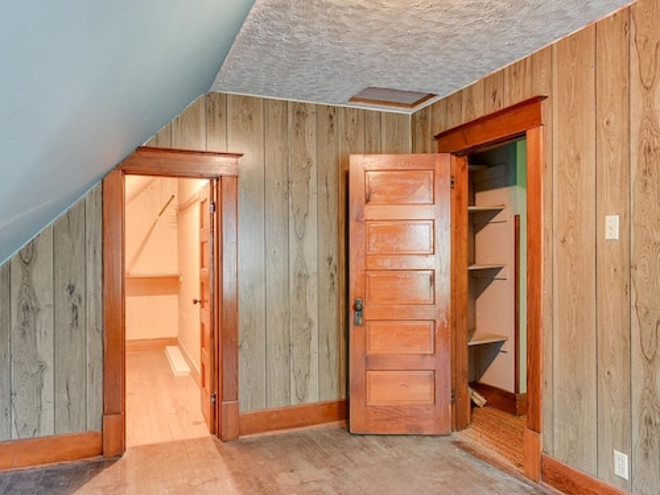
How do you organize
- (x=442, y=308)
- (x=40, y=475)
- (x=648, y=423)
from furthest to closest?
(x=442, y=308) > (x=40, y=475) > (x=648, y=423)

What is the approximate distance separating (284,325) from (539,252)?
5.85 ft

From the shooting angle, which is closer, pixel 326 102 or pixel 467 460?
pixel 467 460

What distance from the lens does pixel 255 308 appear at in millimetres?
3433

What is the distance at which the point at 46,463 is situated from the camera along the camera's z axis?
2.89 meters

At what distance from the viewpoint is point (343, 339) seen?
12.0ft

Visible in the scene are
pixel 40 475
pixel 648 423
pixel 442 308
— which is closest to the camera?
pixel 648 423

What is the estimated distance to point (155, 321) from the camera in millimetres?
6666

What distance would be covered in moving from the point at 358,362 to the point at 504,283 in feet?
4.96

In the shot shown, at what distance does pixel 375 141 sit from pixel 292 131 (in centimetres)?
68

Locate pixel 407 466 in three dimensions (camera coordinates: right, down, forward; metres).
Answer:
(0.46, 1.31, 2.87)

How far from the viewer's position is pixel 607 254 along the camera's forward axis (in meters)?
2.33

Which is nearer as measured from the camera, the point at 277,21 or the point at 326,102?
the point at 277,21

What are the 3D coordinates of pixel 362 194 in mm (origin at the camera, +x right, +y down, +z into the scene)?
(227, -368, 3412)

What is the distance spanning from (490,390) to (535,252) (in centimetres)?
186

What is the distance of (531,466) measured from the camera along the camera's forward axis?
270 cm

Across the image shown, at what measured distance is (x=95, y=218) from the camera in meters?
3.06

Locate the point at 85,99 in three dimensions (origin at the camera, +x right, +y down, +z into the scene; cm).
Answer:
(-76, -46, 153)

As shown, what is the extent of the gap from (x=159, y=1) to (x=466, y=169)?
2591 mm

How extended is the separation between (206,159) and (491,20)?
1.93 m

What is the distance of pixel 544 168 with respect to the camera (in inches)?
106

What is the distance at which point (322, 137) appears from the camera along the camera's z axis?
364 centimetres

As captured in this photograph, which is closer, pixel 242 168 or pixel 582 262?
pixel 582 262
